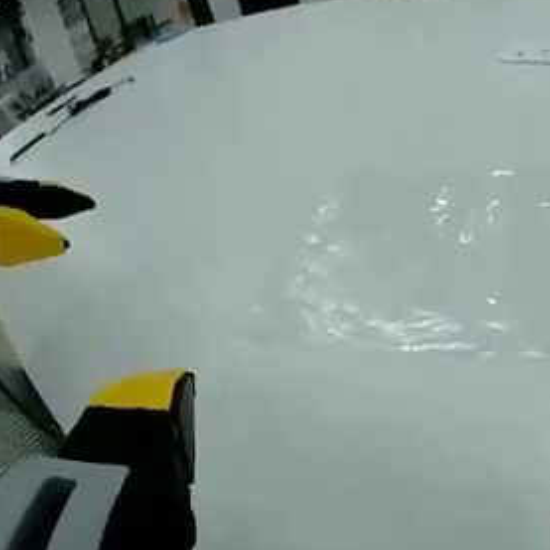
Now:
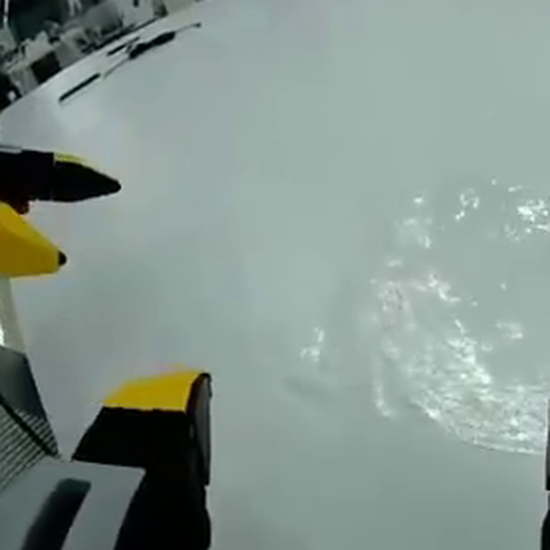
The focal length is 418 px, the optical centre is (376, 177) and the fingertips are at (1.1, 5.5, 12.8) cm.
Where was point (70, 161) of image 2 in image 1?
[53, 185]
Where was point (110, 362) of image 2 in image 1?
[94, 364]
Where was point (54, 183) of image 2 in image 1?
[43, 203]
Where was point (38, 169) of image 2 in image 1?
[29, 193]
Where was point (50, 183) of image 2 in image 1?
[40, 203]
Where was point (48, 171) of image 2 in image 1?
[37, 194]
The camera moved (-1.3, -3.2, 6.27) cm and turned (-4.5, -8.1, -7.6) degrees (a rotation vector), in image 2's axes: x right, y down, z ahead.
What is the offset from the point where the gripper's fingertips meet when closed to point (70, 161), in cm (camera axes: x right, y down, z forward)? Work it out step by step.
Match in image 1: (53, 185)
Lens distortion: too large to triangulate
Depth by eye ~ 20.1 cm
Right of the camera ~ -18.3 cm
Down from the camera ~ -1.0 cm
Offset = (right, down, depth) - fingertips = (-18.3, -1.0, 20.1) - (1.1, 5.5, 12.8) = (-19.4, -6.5, 7.3) cm
Between the fingers? no
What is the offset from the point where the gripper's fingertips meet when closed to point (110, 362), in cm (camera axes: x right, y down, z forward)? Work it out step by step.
Match in image 1: (94, 364)
Lens distortion: too large to triangulate
Depth by eye ~ 19.4 cm
Right of the camera ~ -15.8 cm
Down from the camera ~ 11.0 cm
Offset = (right, down, depth) - fingertips = (-15.8, 11.0, 19.4) - (1.1, 5.5, 12.8) = (-16.9, 5.5, 6.6) cm
Between the fingers? no
